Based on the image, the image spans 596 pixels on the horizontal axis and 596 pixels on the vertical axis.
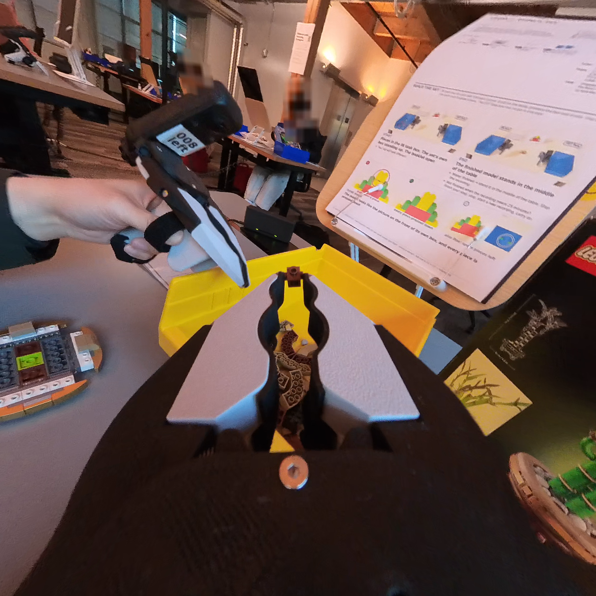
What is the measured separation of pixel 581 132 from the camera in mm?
286

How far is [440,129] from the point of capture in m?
0.368

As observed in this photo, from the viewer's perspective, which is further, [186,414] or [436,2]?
[436,2]

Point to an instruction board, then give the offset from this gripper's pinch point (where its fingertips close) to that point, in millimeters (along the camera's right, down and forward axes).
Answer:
[467, 145], offset (238, -199, 195)

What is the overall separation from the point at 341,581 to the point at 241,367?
5.1cm

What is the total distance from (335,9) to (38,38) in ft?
15.960

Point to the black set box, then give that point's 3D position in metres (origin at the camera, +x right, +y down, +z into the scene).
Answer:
(532, 387), at (0.205, 0.078, 0.219)

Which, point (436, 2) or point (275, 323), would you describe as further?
point (436, 2)

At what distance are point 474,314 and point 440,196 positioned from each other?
259.4cm

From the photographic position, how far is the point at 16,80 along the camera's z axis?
3.430ft

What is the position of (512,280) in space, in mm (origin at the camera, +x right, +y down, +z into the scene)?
(265, -22, 308)

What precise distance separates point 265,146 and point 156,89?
8.498 ft

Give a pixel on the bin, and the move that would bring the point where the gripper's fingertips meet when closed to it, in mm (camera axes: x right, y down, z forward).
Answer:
[371, 296], offset (121, 11, 256)

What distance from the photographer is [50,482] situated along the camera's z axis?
176 mm

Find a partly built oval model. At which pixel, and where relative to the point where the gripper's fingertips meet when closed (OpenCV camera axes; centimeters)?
(42, 364), offset (-23.0, 7.4, 7.3)

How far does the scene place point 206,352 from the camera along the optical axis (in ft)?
0.275

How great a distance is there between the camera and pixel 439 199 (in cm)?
36.2

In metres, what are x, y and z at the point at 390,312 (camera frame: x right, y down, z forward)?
(0.147, 0.023, 0.397)

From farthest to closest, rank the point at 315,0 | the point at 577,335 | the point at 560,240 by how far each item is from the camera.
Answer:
the point at 315,0 → the point at 560,240 → the point at 577,335

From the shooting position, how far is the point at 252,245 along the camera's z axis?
0.589 m

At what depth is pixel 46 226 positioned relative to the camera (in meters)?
0.224
